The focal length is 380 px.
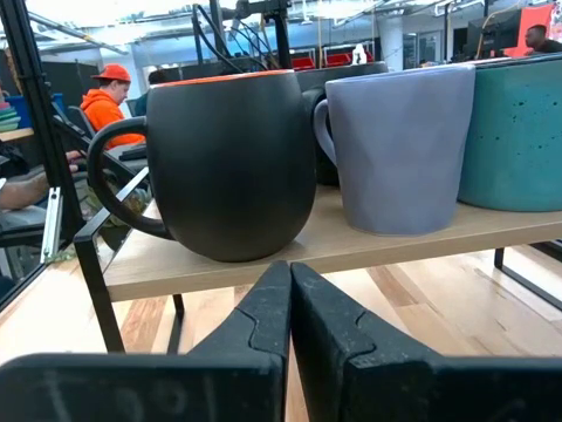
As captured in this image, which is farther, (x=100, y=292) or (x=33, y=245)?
(x=33, y=245)

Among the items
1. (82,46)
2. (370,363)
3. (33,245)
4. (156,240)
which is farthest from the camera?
(82,46)

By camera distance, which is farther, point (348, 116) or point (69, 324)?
point (69, 324)

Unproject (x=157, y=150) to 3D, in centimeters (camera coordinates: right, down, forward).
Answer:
(-6.9, -3.3, 20.7)

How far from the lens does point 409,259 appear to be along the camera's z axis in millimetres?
254

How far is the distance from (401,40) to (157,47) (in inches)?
83.88

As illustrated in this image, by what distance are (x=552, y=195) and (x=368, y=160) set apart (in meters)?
0.128

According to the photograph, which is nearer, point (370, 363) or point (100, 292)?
point (370, 363)

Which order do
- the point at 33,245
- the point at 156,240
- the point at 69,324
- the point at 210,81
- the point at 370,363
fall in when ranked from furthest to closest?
the point at 33,245
the point at 69,324
the point at 156,240
the point at 210,81
the point at 370,363

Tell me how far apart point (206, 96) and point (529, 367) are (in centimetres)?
18.3

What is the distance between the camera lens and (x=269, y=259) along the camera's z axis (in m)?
0.248

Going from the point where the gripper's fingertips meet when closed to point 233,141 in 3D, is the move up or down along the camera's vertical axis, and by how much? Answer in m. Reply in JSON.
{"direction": "up", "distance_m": 0.055}

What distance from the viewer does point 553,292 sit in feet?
1.539

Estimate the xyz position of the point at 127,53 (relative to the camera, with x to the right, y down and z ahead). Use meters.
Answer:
(-1.338, -1.368, 3.207)

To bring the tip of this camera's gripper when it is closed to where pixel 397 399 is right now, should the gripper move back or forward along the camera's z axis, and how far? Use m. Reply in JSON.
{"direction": "back", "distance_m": 0.066}

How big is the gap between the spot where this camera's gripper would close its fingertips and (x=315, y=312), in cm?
3.5

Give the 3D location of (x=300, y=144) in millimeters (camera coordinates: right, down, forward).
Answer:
(11, -40, 232)

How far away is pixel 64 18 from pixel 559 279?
3.735m

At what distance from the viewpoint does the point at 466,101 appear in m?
0.239

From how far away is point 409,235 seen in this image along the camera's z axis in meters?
0.261

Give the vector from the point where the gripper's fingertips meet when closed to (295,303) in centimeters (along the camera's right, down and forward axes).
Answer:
(0.2, 0.3, -2.1)

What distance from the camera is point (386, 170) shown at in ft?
0.797

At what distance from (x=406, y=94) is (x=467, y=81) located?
0.141 feet

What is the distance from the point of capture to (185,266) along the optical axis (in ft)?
0.827

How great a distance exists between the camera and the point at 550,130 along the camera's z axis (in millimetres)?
250

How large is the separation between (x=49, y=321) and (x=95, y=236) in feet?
1.148

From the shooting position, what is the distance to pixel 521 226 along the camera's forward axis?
261 mm
